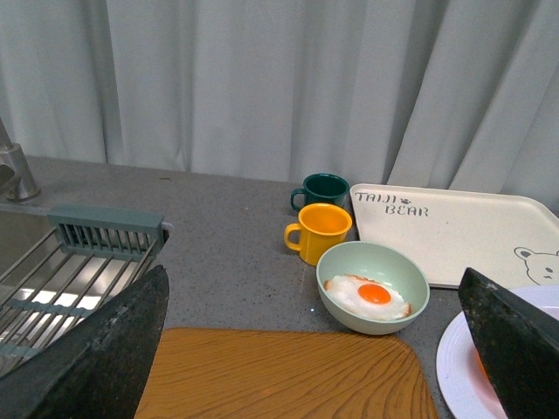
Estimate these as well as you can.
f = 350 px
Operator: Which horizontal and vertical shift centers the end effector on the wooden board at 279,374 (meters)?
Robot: left: 0.008 and down: 0.250
